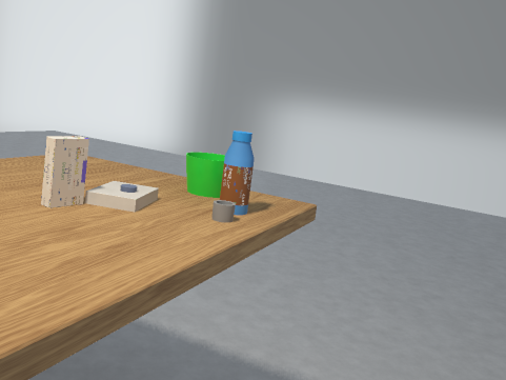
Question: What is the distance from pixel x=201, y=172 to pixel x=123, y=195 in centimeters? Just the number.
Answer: 17.7

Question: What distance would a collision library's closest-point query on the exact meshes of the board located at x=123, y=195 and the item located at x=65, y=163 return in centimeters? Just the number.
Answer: 0.6

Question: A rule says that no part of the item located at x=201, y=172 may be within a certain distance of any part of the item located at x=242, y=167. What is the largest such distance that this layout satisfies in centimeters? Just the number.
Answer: 5.9

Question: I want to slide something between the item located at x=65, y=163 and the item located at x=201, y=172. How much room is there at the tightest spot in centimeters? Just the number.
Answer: 21.2

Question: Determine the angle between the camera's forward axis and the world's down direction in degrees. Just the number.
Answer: 79

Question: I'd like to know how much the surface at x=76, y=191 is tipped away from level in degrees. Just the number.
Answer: 90

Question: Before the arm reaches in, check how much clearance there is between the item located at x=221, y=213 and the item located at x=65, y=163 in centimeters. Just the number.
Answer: 18.5

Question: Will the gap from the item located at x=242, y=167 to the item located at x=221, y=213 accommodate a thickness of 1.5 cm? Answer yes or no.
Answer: yes

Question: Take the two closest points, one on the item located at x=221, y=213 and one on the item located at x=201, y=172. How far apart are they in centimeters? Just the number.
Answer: 12.5

